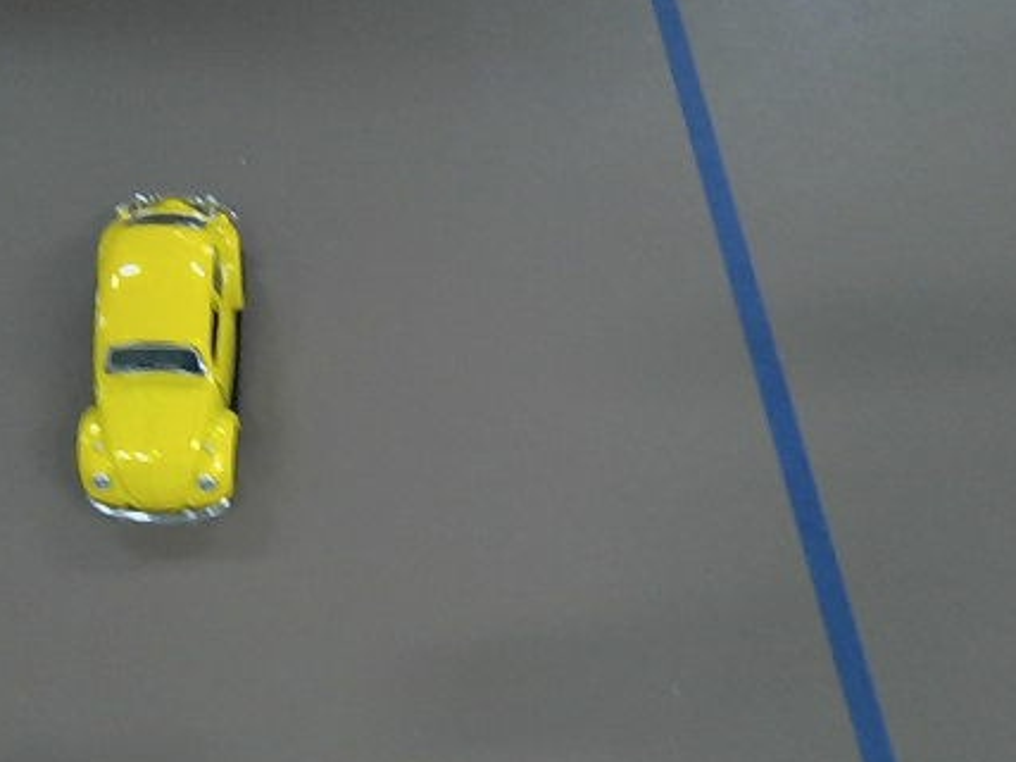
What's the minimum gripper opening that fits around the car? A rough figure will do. 2 in
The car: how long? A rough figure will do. 4 in
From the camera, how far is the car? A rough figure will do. 13 in
